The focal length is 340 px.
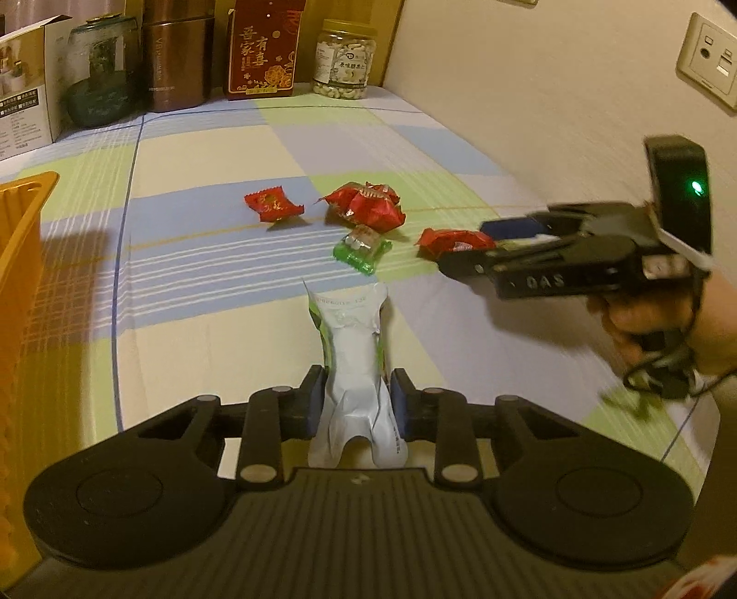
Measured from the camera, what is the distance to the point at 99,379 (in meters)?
0.144

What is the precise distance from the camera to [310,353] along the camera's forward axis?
0.185 meters

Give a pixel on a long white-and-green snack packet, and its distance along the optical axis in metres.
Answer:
(352,337), 0.157 metres

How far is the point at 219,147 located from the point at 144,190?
0.106 meters

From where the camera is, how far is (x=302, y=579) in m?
0.036

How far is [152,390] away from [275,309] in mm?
87

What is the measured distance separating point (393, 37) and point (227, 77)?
0.357 metres

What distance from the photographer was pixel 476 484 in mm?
57

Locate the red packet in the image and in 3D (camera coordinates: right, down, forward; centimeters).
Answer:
(451, 241), at (6.8, -3.7, 24.8)

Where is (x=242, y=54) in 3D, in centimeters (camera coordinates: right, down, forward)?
(-17.1, -34.8, 39.7)

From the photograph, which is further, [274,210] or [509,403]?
[274,210]

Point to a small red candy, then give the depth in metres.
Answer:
(271,208), 0.243 metres

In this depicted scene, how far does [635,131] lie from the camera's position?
10.17 inches

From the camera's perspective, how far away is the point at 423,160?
0.396 metres

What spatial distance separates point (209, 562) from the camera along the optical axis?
0.036m

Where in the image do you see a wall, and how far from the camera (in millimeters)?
(576, 115), 322 millimeters

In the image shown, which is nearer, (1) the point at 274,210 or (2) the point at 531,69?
(1) the point at 274,210

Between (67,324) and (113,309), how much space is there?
0.036 metres

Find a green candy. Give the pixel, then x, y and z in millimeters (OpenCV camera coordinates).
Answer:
[361,249], at (2, -29, 236)

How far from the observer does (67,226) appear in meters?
0.213

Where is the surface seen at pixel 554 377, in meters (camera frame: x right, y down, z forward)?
(0.132, 0.058, 0.201)

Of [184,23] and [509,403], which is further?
[184,23]
